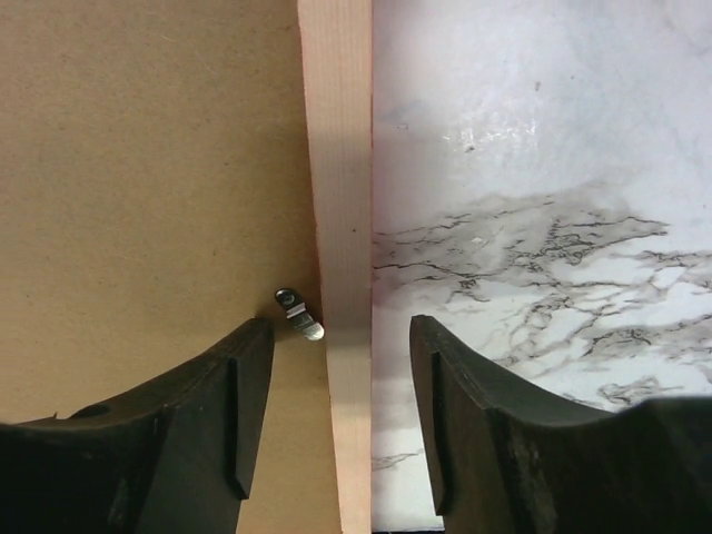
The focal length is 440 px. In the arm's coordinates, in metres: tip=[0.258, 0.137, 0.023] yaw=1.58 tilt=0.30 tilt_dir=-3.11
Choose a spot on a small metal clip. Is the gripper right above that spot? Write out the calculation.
Small metal clip: pixel (287, 297)
Going straight down, the gripper lands at: (341, 327)
Offset right in the image ≈ -0.017 m
Offset up in the image ≈ 0.011 m
Image right, in the arm's axes = (cos(yaw), sin(yaw)) = (cos(1.58), sin(1.58)) = (-0.009, 1.000)
Image up, in the arm's axes = (-sin(yaw), cos(yaw)) = (-1.000, -0.009)
Move = offset right × image right + offset up × image up = -0.017 × (-0.009, 1.000) + 0.011 × (-1.000, -0.009) = (-0.011, -0.017) m
Target = tip + move = (0.258, 0.137) + (-0.011, -0.017) = (0.247, 0.120) m
Distance to move = √((-0.011)² + (-0.017)²) = 0.02025 m
Lined up (within 0.02 m)? 0.02025 ≥ 0.02, so no
